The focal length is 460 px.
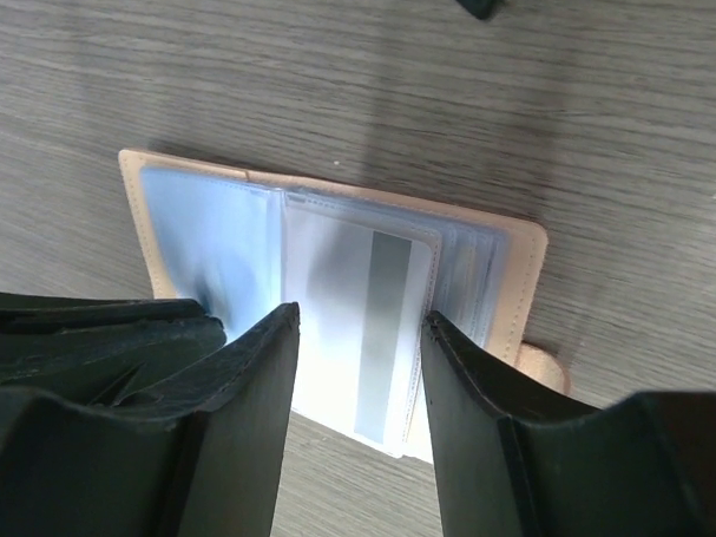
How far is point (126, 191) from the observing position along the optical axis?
7.82 inches

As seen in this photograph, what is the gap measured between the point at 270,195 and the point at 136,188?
6.7 cm

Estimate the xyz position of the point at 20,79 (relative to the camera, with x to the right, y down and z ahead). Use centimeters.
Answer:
(-14.6, -8.2, 19.9)

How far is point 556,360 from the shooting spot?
0.485 ft

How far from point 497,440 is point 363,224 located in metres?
0.099

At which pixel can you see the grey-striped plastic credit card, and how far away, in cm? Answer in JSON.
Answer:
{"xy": [382, 335], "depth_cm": 16.3}

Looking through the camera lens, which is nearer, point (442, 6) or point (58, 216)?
point (442, 6)

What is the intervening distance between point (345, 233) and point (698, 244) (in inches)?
3.97

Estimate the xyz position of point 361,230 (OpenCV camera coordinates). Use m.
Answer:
(0.001, -0.012, 0.152)

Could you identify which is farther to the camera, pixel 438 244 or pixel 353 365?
pixel 353 365

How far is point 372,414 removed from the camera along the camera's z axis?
0.586ft

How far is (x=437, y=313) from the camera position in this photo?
139mm

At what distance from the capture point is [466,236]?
14.1 cm

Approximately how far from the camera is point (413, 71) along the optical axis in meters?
0.131

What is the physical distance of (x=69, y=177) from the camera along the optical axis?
0.212 metres

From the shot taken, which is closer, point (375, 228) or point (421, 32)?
point (421, 32)

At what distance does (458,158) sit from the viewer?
13.6 centimetres

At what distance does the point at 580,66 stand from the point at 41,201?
240 mm
